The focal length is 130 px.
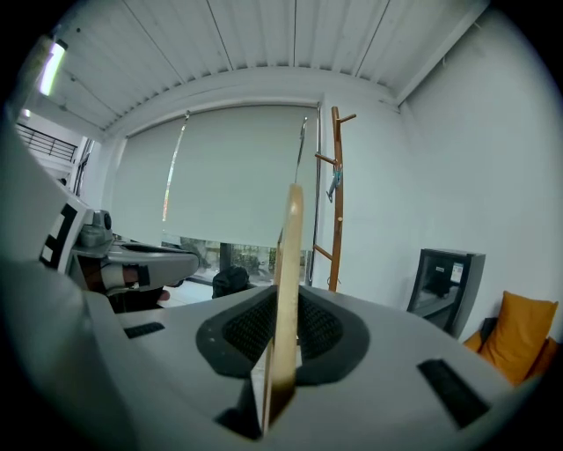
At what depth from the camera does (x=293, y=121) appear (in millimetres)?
1293

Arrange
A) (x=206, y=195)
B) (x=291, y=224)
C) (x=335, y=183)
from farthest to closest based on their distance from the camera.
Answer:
(x=206, y=195) → (x=335, y=183) → (x=291, y=224)

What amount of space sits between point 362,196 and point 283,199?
2.380 ft

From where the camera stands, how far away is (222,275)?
104.3cm

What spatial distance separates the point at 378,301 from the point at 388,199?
39.07 inches

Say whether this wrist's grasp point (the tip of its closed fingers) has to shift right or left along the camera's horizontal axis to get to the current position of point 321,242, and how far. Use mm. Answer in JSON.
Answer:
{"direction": "right", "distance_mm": 306}

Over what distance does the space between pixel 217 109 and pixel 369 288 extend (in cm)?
270.2

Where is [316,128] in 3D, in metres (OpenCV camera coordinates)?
(0.349, -1.061, 1.289)

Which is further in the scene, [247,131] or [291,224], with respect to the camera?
[247,131]

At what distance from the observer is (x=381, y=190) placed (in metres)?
1.044

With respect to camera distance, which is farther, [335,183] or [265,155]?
[265,155]

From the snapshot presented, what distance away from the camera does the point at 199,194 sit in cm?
130.1

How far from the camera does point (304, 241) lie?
1.262m

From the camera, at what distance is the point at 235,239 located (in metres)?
1.282

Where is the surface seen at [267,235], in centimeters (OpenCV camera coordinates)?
(-16.8, 12.7, 127.5)

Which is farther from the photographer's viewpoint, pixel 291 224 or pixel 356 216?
pixel 356 216

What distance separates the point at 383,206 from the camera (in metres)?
1.041

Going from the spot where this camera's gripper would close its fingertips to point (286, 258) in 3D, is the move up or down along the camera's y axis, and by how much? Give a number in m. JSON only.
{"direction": "up", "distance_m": 0.026}

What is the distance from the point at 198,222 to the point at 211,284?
0.725 metres

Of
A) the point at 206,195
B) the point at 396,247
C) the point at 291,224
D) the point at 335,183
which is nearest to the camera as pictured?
the point at 291,224

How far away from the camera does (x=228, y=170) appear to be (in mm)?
1297

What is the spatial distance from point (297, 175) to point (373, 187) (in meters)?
0.724

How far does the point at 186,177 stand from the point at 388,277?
241.1 cm

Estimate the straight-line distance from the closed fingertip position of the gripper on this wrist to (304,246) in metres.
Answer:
1.184

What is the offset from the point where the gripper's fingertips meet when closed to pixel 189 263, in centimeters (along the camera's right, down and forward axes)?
(-9.3, -1.0, 1.2)

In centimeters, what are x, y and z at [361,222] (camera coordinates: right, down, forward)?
(64.5, -0.1, 103.8)

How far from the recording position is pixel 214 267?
1.443 metres
